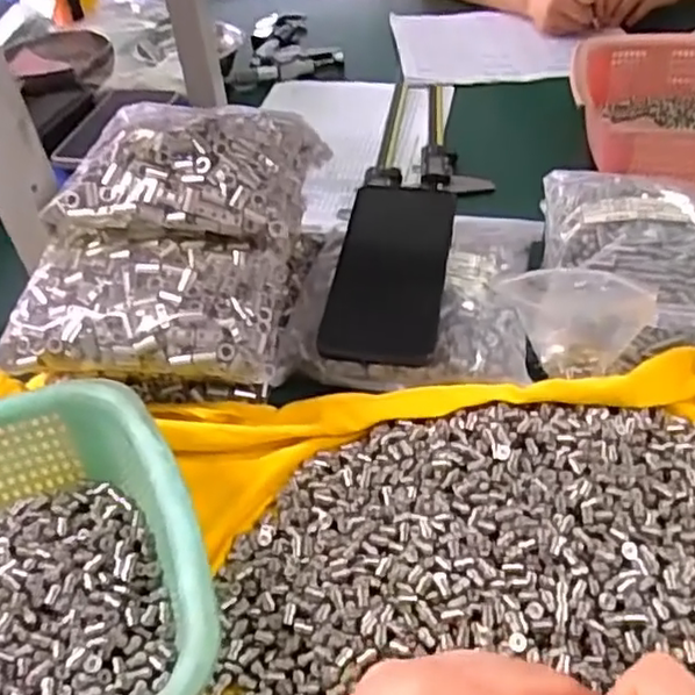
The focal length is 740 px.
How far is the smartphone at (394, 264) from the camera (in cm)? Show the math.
Edge pixels: (398, 186), (373, 364)
Actual size across the line of sight ~ 12.7 cm
Apparent size = sqrt((398 - 373)**2 + (364 - 186)**2) = 180 px
Distance from the camera = focal length * actual size / apparent size = 740 * 12.7 / 180 = 52.2 cm
